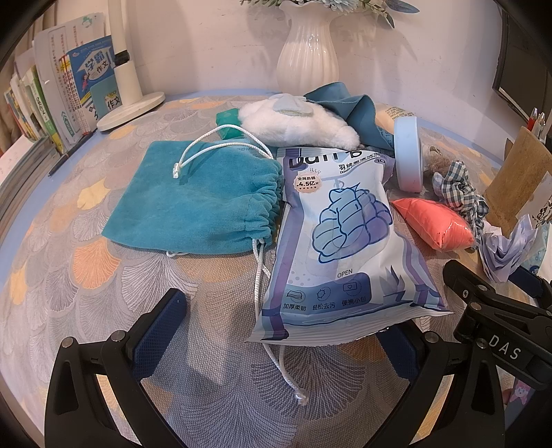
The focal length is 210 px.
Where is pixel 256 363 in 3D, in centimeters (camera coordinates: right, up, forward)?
(-0.8, -5.9, 8.1)

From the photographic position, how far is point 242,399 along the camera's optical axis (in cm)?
7.0

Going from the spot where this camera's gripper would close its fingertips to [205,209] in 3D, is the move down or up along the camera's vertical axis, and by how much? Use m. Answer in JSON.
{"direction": "up", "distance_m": 0.046}

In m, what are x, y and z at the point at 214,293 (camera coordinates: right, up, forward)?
(-0.030, -0.032, 0.101)

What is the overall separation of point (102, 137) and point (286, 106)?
0.33 m

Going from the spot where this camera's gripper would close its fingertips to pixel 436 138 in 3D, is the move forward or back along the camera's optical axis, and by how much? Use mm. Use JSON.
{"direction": "forward", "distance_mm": 94}

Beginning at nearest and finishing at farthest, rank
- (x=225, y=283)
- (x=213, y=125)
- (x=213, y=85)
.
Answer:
(x=225, y=283) → (x=213, y=125) → (x=213, y=85)

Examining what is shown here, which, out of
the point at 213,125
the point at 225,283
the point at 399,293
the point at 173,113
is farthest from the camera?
the point at 173,113

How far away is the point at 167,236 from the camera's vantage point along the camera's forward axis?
10.9cm

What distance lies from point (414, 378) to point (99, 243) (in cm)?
19.4

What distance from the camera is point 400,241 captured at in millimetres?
78

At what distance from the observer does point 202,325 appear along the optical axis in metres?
0.09

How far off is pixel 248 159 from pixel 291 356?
10.3 cm

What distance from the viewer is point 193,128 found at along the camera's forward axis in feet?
0.68

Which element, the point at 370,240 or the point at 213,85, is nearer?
the point at 370,240

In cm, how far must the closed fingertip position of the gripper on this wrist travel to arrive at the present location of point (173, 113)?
27.4

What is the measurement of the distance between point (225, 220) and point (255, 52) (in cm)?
34.5

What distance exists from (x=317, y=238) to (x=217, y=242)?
5.2cm

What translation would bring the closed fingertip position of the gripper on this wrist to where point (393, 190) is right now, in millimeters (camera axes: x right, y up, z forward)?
(89, 64, 11)

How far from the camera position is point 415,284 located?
6.7cm

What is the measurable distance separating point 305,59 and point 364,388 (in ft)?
0.96

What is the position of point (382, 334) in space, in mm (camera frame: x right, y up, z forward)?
(49, -48, 80)

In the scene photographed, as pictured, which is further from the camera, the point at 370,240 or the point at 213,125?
the point at 213,125

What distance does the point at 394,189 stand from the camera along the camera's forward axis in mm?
142

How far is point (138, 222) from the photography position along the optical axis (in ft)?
0.39

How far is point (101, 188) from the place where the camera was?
0.16 meters
